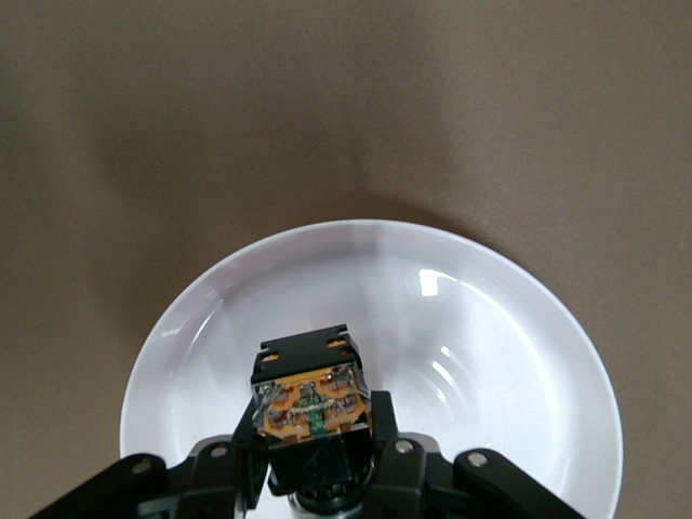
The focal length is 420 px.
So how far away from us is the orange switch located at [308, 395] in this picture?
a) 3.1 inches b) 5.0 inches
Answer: b
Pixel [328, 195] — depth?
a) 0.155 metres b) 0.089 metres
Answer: a
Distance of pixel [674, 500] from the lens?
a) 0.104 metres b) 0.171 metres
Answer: b
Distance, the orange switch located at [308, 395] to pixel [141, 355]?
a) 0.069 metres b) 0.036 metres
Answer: a
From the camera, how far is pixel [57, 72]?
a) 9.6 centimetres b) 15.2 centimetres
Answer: b
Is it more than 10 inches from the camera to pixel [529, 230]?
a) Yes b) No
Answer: b
